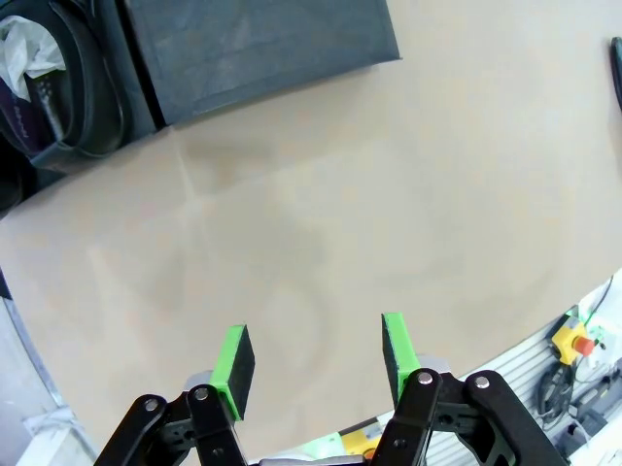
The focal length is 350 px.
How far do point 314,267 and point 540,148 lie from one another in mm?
345

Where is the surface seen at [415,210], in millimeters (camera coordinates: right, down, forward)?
(110, -31, 376)

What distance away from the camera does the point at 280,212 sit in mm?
349

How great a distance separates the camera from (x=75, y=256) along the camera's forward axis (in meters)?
0.312

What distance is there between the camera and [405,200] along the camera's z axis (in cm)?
37.2

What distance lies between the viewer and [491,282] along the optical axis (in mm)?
413

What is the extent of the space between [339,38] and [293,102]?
8.6 centimetres

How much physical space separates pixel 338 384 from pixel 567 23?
644 millimetres

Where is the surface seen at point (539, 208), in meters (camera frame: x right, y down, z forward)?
(0.307, -0.042, 0.413)

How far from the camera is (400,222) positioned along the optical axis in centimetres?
37.5

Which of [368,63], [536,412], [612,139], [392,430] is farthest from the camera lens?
[536,412]

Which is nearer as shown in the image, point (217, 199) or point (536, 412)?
point (217, 199)

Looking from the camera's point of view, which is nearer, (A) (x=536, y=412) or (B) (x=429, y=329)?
(B) (x=429, y=329)

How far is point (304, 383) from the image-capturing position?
0.383 metres

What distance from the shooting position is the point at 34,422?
44.64 inches

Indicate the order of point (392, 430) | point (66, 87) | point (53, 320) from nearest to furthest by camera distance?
point (392, 430)
point (66, 87)
point (53, 320)

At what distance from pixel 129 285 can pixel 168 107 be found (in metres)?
0.187

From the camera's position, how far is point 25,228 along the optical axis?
0.295 meters

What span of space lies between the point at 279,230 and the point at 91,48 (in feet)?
0.785

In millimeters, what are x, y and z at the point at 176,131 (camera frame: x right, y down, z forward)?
(-135, -105, 316)

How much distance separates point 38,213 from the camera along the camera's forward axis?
296mm

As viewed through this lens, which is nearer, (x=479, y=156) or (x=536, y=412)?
(x=479, y=156)

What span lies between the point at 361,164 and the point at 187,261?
0.664 feet
